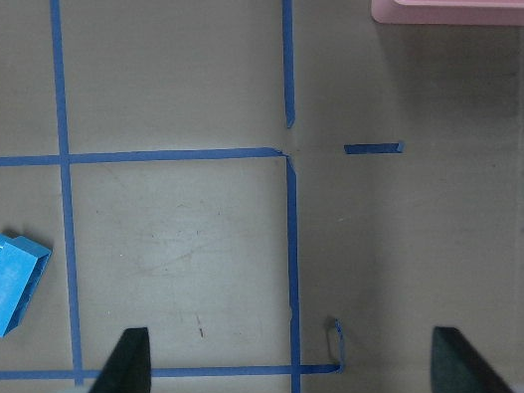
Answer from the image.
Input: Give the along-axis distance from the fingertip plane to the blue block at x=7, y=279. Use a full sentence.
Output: The forward offset of the blue block at x=7, y=279 from the gripper's fingertips along the gripper's pointing direction is 0.299 meters.
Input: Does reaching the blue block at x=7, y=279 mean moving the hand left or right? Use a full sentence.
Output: Measured against the claw, the blue block at x=7, y=279 lies left.
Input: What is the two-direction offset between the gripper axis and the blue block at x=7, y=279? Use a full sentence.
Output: To line the gripper up with the blue block at x=7, y=279 in its own frame, it should move 0.271 meters to the left and 0.089 meters down.
